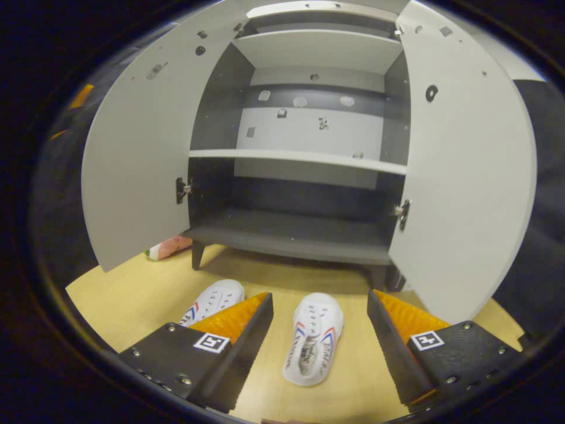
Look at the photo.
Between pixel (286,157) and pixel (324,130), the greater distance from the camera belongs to pixel (324,130).
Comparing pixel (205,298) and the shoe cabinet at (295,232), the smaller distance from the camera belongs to pixel (205,298).
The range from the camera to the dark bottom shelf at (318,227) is fifty centimetres.
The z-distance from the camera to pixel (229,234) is forty-three centimetres.
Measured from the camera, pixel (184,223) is forty-two centimetres away.
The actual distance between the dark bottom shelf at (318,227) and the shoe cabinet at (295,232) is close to eight centimetres.
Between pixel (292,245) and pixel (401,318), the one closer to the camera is pixel (401,318).
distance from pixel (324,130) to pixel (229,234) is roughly forty-six centimetres
